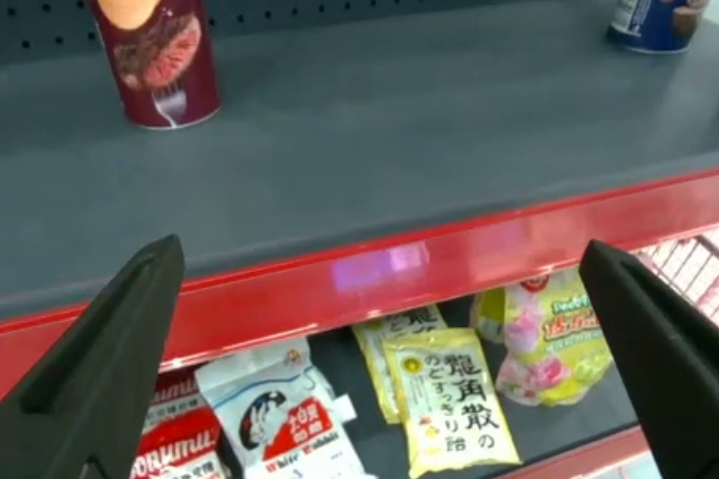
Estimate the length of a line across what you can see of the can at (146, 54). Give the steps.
Physical size ~ 6.3 cm
Edge pixels: (109, 61), (208, 43)
Size in the image = sqrt((208 - 109)**2 + (61 - 43)**2) = 101 px
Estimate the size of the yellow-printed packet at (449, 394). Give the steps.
Physical size ~ 18.3 cm
Edge pixels: (436, 331), (464, 467)
Size in the image = sqrt((464 - 436)**2 + (467 - 331)**2) = 139 px
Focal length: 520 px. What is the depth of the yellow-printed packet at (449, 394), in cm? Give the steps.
Distance from the camera = focal length * physical size / size in the image = 520 * 18.3 / 139 = 68.5 cm
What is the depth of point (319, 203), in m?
0.276
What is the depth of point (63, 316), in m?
0.227
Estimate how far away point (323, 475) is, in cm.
57.9
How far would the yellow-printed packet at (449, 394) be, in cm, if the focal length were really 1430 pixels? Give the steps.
Distance from the camera = focal length * physical size / size in the image = 1430 * 18.3 / 139 = 188.3 cm
